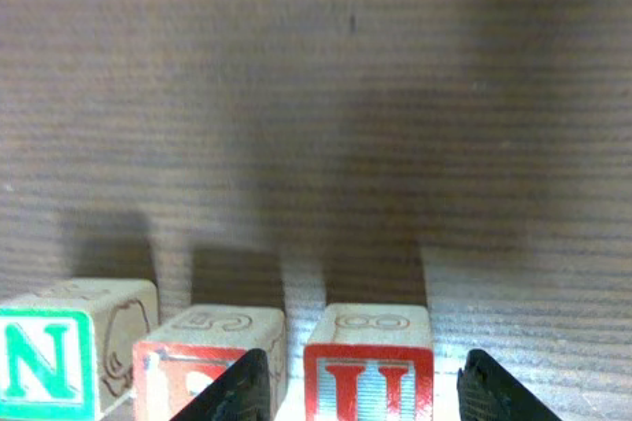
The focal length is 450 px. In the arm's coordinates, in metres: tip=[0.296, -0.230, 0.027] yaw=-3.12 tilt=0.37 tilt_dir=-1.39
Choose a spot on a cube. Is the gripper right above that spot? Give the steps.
Cube: pixel (368, 354)
Spot straight below the gripper: (356, 375)
Gap right in the image ≈ 0.003 m
Gap up in the image ≈ 0.004 m
Image right, in the arm's axes = (cos(yaw), sin(yaw)) = (cos(-3.12), sin(-3.12)) = (-1.000, -0.022)
Image up, in the arm's axes = (-sin(yaw), cos(yaw)) = (0.022, -1.000)
Move = gap right × image right + gap up × image up = 0.003 × (-1.000, -0.022) + 0.004 × (0.022, -1.000) = (-0.003, -0.004) m
Goal = tip + move = (0.296, -0.230) + (-0.003, -0.004) = (0.293, -0.234) m
Length of the move = √((-0.003)² + (-0.004)²) = 0.005 m
Lined up (within 0.02 m)? 0.005 < 0.02, so yes
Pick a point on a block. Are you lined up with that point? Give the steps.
Block: pixel (63, 332)
Spot straight below the gripper: (356, 375)
Gap right in the image ≈ -0.072 m
Gap up in the image ≈ 0.005 m
Image right, in the arm's axes = (cos(yaw), sin(yaw)) = (cos(-3.12), sin(-3.12)) = (-1.000, -0.022)
Image up, in the arm's axes = (-sin(yaw), cos(yaw)) = (0.022, -1.000)
Move = gap right × image right + gap up × image up = -0.072 × (-1.000, -0.022) + 0.005 × (0.022, -1.000) = (0.072, -0.003) m
Goal = tip + move = (0.296, -0.230) + (0.072, -0.003) = (0.368, -0.233) m
Length of the move = √(0.072² + (-0.003)²) = 0.072 m
Lined up (within 0.02 m)? 0.072 ≥ 0.02, so no
